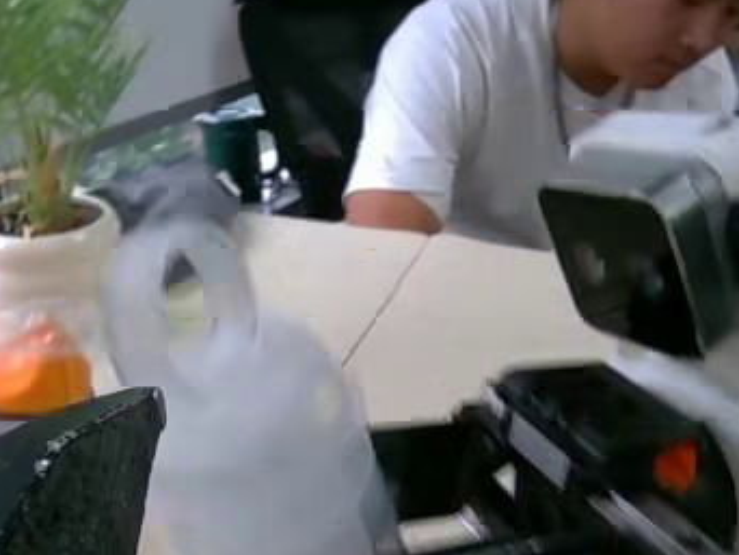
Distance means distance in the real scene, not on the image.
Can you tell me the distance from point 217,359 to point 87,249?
16.23 inches

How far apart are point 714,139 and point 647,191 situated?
2.1 cm

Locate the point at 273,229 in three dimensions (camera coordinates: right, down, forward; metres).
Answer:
(-0.083, -0.039, 0.739)

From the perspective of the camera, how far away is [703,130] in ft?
0.570

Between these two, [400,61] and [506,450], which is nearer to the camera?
[506,450]

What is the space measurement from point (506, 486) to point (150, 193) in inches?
21.44

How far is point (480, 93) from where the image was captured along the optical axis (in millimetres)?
938

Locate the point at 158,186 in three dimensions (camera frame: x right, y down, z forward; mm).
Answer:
(-170, -72, 695)

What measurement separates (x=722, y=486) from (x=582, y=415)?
0.033 m

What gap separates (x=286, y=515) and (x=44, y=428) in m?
0.068

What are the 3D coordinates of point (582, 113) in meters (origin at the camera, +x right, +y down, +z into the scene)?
(0.242, -0.185, 0.985)

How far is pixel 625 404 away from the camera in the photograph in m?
0.177

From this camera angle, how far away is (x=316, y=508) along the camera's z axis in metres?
0.145

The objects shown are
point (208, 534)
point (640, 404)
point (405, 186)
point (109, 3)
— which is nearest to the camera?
point (208, 534)

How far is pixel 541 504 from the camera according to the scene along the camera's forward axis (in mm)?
179

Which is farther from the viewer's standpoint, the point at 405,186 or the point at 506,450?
the point at 405,186

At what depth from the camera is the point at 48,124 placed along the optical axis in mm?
501

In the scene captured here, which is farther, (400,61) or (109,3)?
(400,61)

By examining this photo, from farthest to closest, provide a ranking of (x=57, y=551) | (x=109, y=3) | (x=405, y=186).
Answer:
(x=405, y=186), (x=109, y=3), (x=57, y=551)

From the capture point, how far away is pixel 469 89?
0.931 metres

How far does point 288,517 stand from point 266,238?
57.9 cm

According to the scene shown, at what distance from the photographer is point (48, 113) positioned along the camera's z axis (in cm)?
49.7

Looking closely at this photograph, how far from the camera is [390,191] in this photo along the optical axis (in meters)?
0.883
